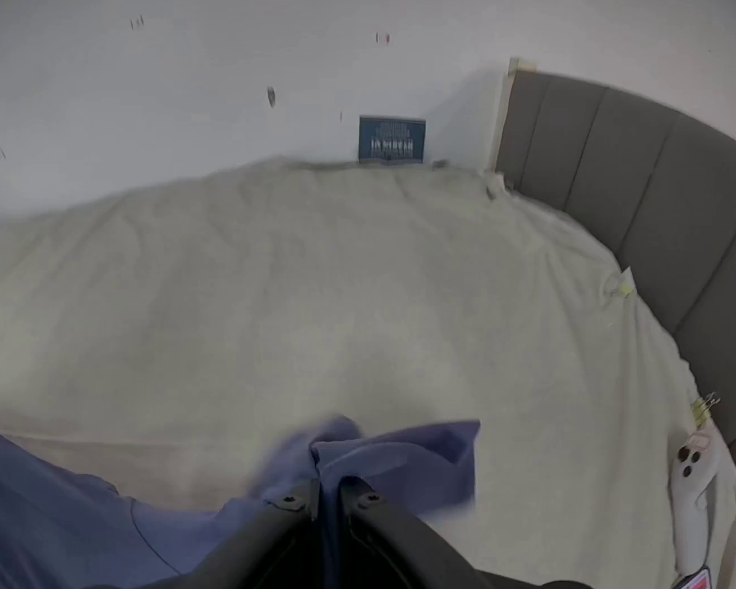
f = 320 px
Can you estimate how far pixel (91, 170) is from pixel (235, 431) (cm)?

97.8 centimeters.

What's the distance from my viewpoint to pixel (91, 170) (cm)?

66.9 centimeters.

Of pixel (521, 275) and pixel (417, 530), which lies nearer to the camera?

Pixel (417, 530).

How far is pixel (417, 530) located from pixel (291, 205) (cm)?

52.4 centimeters.

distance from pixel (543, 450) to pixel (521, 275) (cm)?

22.9 centimeters.

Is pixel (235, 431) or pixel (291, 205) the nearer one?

Pixel (235, 431).

